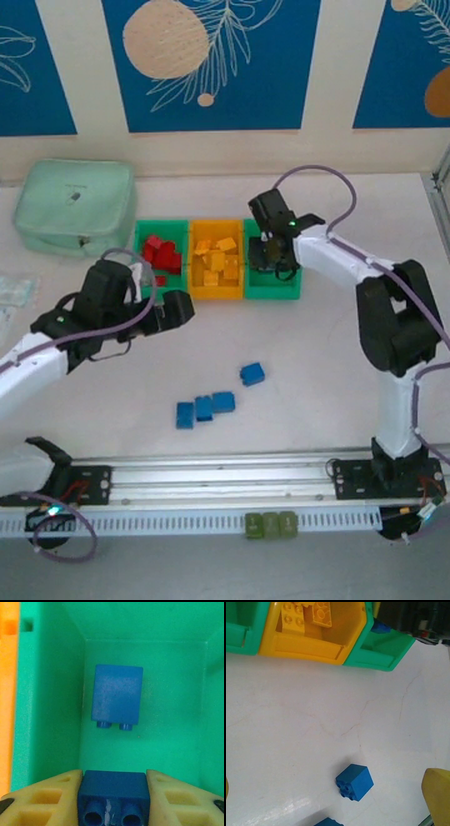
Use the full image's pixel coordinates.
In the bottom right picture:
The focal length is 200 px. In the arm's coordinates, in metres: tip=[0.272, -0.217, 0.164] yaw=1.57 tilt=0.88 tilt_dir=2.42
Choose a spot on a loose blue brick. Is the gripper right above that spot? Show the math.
Loose blue brick: pixel (354, 782)
Spot straight below the gripper: (238, 757)
Error right in the image ≈ 0.145 m
Error up in the image ≈ -0.039 m
Image right, in the arm's axes = (cos(yaw), sin(yaw)) = (cos(1.57), sin(1.57)) = (0.001, 1.000)
Image up, in the arm's axes = (-sin(yaw), cos(yaw)) = (-1.000, 0.001)
Move = error right · image right + error up · image up = 0.145 · (0.001, 1.000) + (-0.039) · (-1.000, 0.001) = (0.039, 0.145) m
Goal = tip + move = (0.272, -0.217) + (0.039, 0.145) = (0.311, -0.072) m
Length of the move = √(0.039² + 0.145²) = 0.150 m
Lined up (within 0.02 m)? 0.150 ≥ 0.02, so no
